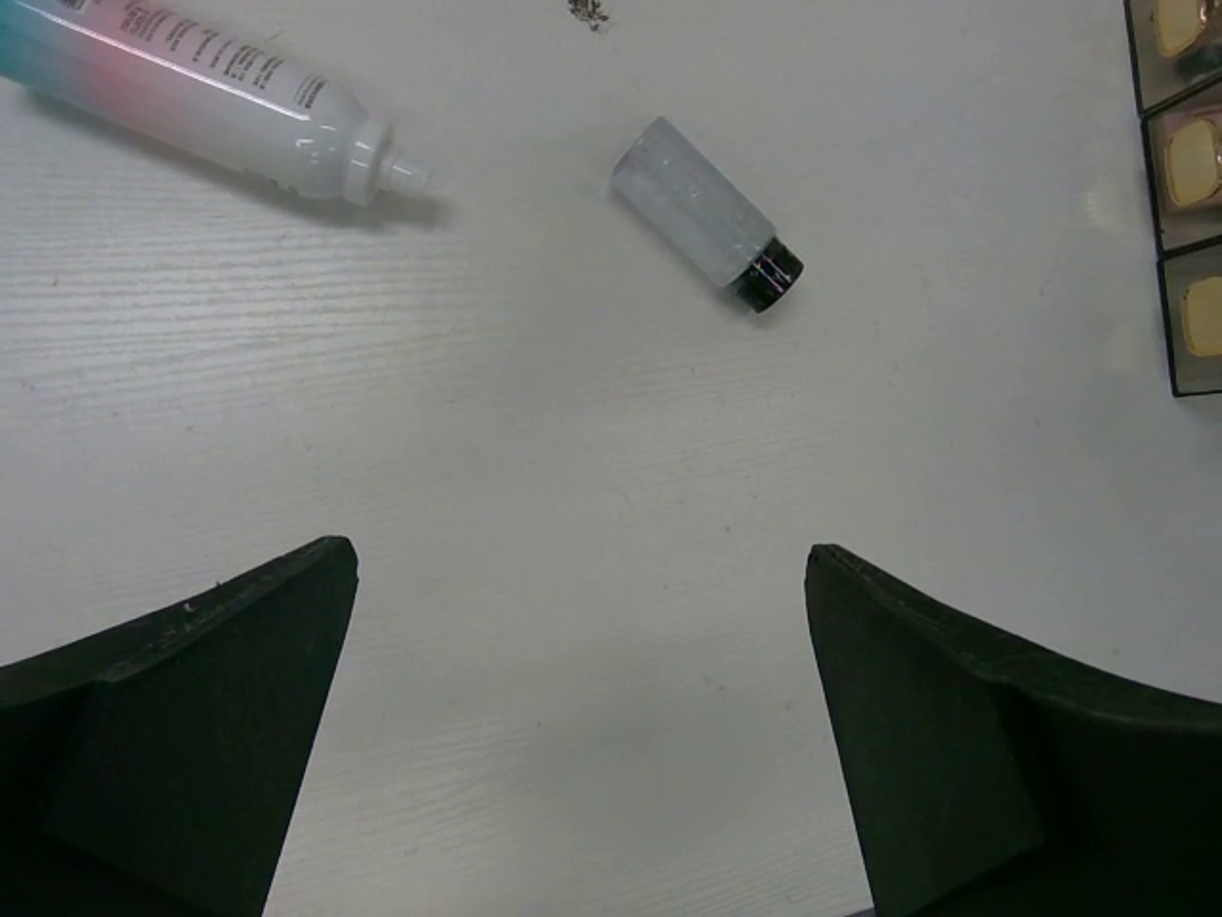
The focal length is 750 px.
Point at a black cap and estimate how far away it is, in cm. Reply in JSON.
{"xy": [768, 277], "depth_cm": 32.2}
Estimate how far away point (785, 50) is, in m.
0.357
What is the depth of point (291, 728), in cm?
12.2
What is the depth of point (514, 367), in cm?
32.2
